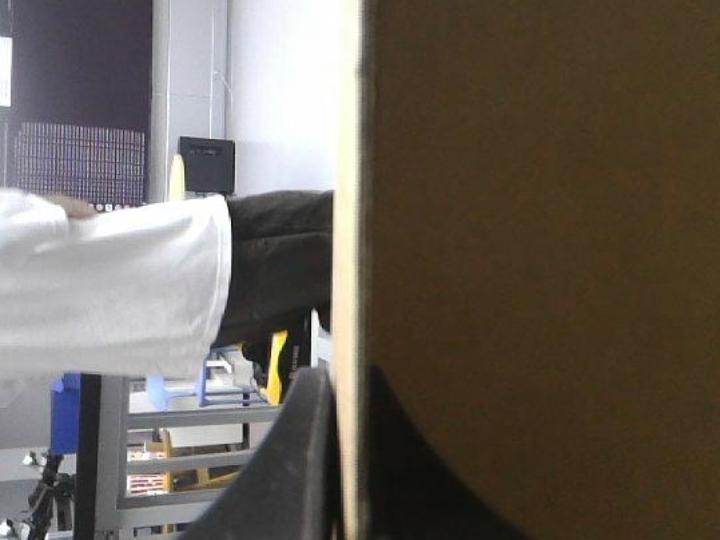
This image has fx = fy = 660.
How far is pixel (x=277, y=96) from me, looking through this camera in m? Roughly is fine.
4.0
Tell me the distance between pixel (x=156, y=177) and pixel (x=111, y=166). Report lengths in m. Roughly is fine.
0.3
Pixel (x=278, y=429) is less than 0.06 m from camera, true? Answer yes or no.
no
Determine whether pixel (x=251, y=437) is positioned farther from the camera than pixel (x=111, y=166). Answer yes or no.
no
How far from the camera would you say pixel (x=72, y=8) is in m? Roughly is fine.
4.6
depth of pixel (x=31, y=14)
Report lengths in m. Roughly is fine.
4.5
